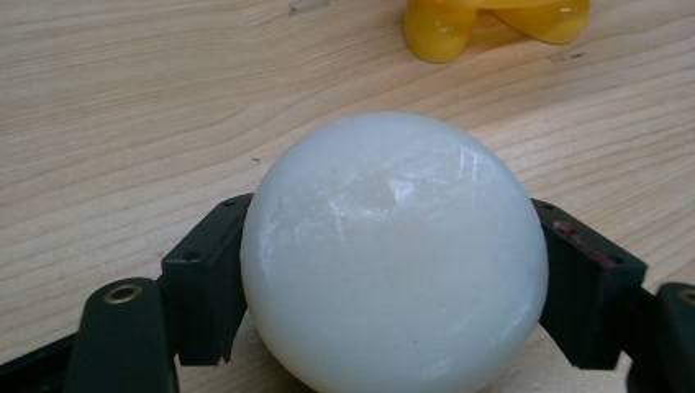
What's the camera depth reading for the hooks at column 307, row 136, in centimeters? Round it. I can't spot any hooks.
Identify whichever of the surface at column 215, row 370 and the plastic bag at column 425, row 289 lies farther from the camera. The camera can't see the plastic bag from here.
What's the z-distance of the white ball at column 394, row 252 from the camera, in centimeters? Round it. Roughly 7 cm
